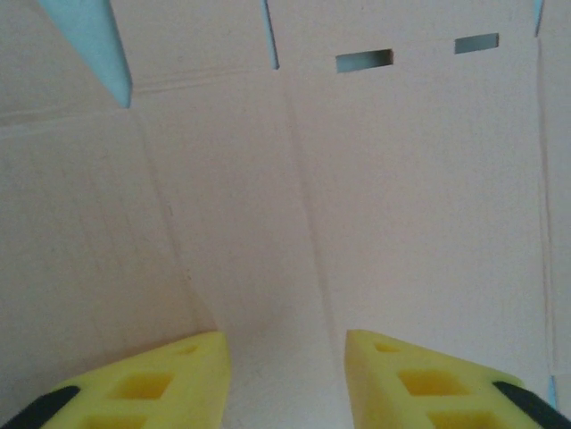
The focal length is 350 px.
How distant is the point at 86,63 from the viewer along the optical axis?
0.231 feet

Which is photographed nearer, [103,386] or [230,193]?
[103,386]

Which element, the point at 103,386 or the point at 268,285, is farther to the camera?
the point at 268,285

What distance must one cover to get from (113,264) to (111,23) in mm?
51

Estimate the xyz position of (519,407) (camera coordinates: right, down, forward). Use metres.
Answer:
(0.039, 0.031, 0.056)

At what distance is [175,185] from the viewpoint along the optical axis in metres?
0.082

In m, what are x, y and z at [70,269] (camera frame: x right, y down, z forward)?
(-0.044, 0.011, 0.073)

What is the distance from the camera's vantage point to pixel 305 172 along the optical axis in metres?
0.094

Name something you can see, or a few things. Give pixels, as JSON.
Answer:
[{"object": "card", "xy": [357, 197]}]

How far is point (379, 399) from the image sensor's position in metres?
0.064

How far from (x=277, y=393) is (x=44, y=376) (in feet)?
0.196

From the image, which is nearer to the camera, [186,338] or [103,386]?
[103,386]

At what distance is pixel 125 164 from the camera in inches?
3.01

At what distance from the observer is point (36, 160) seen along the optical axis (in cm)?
6.8

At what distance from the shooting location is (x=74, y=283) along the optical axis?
0.074 meters

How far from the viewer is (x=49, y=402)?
0.192ft

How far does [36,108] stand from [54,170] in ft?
0.039
